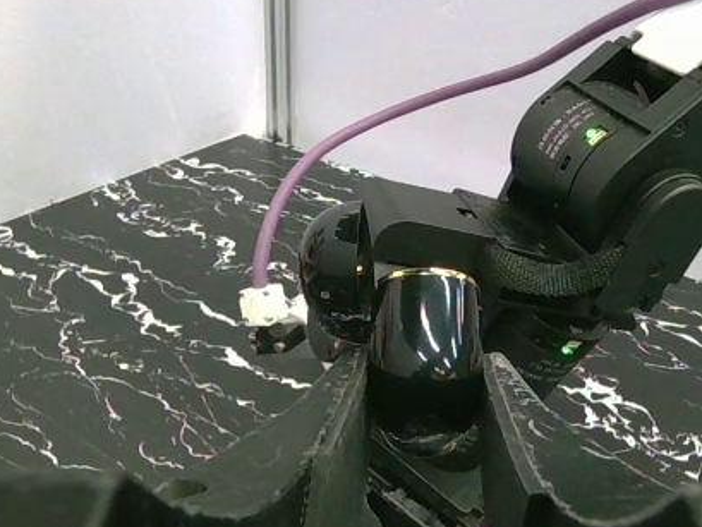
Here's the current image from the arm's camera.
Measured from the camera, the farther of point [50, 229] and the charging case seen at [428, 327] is point [50, 229].
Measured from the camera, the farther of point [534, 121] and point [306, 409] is point [534, 121].
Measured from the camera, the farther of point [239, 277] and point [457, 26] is point [457, 26].
